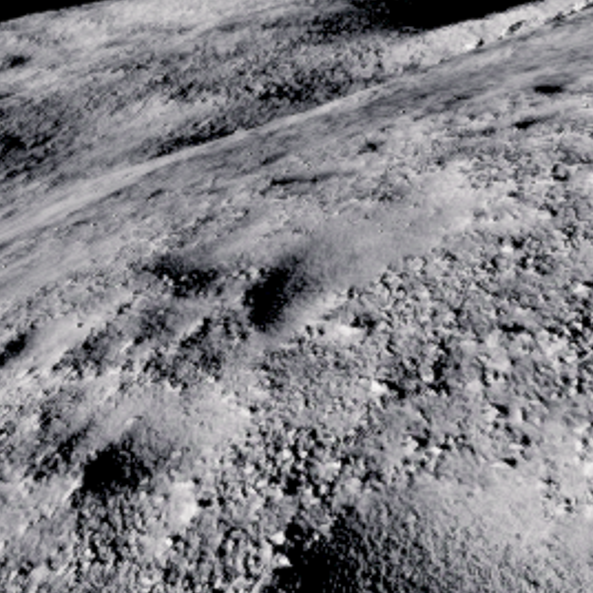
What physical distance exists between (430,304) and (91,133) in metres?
74.6

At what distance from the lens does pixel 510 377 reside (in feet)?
7.89

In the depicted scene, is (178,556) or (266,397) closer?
(178,556)

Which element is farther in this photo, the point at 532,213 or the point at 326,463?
the point at 532,213

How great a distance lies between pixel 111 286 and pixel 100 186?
47.1 feet

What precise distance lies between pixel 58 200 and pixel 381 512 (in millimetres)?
19515

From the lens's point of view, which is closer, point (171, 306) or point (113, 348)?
point (113, 348)

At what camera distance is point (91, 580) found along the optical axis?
7.82 ft

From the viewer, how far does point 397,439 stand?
2361mm

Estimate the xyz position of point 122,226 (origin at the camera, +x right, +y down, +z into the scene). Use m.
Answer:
(-1.90, -0.85, 8.38)

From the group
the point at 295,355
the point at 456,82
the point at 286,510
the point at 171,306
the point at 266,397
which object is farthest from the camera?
the point at 456,82

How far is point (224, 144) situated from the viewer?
55.6 ft

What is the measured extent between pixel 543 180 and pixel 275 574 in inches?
109

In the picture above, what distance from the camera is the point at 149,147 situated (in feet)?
183

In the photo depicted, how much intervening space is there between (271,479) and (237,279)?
87.0 inches

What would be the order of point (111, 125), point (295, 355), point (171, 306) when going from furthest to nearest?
point (111, 125)
point (171, 306)
point (295, 355)

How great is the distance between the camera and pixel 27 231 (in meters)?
12.2

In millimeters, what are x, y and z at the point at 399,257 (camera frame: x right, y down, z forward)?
(558, -219, 3771)

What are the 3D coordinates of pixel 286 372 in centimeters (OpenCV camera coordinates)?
(-2, 29, 308)

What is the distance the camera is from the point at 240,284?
4.43m

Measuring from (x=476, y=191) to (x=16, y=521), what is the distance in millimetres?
2912

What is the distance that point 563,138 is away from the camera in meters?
4.60

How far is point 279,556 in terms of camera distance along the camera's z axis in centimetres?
212
